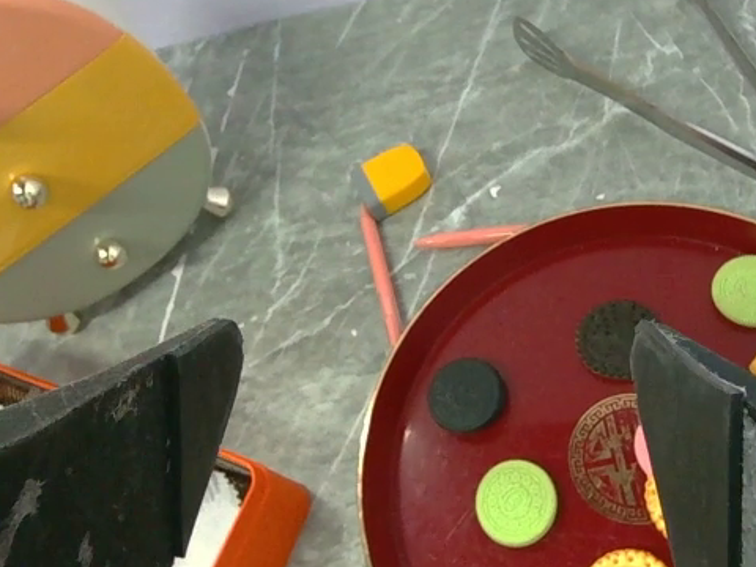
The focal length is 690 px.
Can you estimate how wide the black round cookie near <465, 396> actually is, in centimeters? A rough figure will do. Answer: Close to 5 cm.
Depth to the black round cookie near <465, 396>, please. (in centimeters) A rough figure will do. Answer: Close to 40 cm.
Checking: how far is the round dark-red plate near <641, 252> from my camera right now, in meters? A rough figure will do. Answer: Estimated at 0.43 m.
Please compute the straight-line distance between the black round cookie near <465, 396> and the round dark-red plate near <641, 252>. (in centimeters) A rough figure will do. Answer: Close to 14 cm.
